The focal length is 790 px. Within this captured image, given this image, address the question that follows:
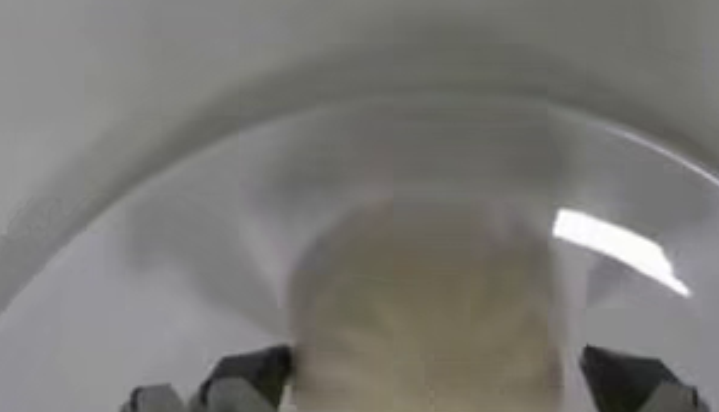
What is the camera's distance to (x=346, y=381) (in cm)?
23.9

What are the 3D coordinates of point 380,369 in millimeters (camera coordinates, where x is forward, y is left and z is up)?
(240, -6, -49)

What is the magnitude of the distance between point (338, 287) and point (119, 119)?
8.6 centimetres

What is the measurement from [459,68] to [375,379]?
0.102 meters

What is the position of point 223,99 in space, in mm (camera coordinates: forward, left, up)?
(250, 42, 33)

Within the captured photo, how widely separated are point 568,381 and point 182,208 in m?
0.129

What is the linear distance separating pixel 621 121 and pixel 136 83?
0.516ft

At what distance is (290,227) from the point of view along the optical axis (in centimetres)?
23.4

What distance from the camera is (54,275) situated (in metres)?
0.221

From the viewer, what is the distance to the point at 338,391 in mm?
239

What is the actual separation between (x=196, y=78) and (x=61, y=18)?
45mm

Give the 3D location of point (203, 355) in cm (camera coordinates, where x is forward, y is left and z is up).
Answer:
(23.6, 4.5, -4.4)

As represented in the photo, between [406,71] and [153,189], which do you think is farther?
[406,71]

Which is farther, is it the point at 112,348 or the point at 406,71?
the point at 406,71

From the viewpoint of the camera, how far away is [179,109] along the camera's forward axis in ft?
0.816

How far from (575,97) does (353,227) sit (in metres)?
0.087

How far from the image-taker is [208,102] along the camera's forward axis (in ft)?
0.818

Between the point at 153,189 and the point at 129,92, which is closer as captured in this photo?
the point at 153,189

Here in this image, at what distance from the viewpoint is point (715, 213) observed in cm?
23.8

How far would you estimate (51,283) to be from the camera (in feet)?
0.725

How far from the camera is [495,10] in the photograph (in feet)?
0.841
